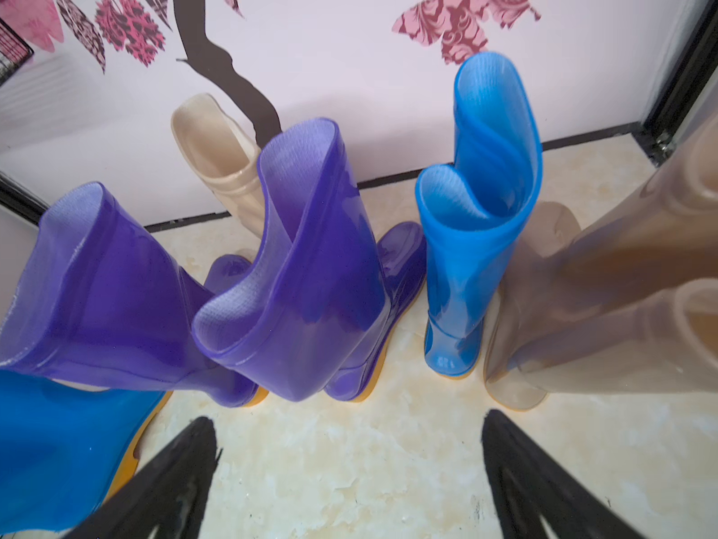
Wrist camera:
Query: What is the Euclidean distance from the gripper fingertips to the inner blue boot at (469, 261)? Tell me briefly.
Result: About 3.4 inches.
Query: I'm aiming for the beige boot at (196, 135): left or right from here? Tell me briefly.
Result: left
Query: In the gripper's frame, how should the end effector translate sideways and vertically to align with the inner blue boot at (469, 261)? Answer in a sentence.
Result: Move 2.1 inches right and 1.0 inches up.
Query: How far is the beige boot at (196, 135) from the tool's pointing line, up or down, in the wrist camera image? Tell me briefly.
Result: Around 2.2 inches up, I think.
